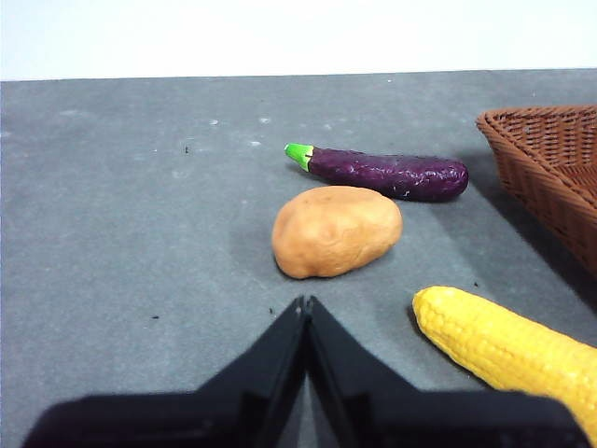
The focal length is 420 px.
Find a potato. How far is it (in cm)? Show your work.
Location: (334, 229)
Opposite edges: (271, 242), (401, 216)
Span in pixels = √((401 − 271)² + (242 − 216)²) = 133 px
Actual span ≈ 9.2 cm
Depth = focal length × actual span ÷ span in pixels = 420 × 9.2 ÷ 133 = 29.1 cm
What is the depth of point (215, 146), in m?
0.483
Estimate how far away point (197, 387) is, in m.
0.229
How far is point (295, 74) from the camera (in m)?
0.731
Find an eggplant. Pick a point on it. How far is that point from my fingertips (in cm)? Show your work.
Where the fingertips would meet: pixel (305, 310), depth ≈ 13.3 cm
Eggplant: pixel (411, 177), depth ≈ 37.7 cm
Ahead = object depth − fingertip depth = 37.7 − 13.3 = 24.4 cm
Right of the fingertips ≈ 9.5 cm
Down from the fingertips ≈ -6.9 cm
Distance = √(ahead² + right² + down²) = √(24.4² + 9.5² + (-6.9)²) = 27.1 cm
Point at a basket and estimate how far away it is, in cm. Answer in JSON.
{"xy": [544, 147], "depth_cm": 42.8}
